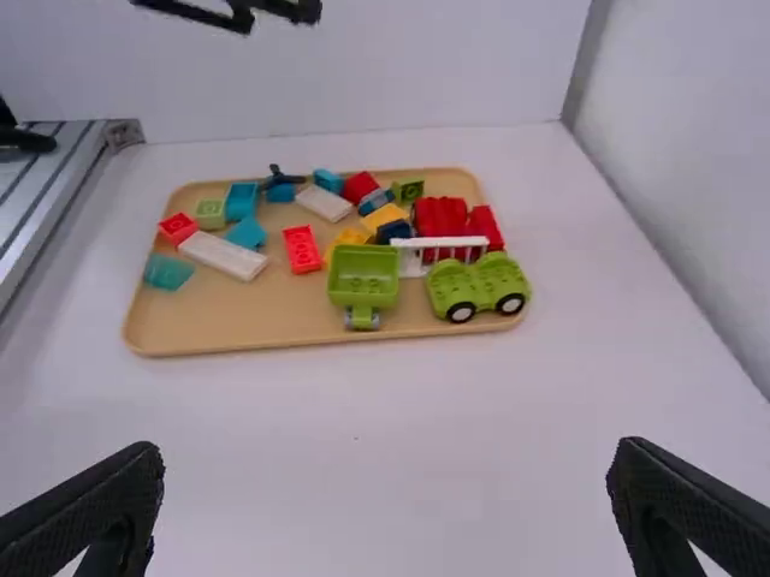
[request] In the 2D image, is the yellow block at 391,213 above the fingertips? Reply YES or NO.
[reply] YES.
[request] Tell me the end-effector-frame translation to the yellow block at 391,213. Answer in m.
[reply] Shift 0.003m right, 0.076m down and 0.442m forward.
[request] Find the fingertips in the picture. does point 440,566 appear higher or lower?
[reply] Point 440,566 is lower in the picture.
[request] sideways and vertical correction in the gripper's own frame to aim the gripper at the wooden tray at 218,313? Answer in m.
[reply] It's 0.165m left and 0.143m down.
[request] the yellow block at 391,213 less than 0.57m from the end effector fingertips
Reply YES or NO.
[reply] YES
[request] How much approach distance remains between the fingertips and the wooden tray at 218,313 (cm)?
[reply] Roughly 33.2cm.
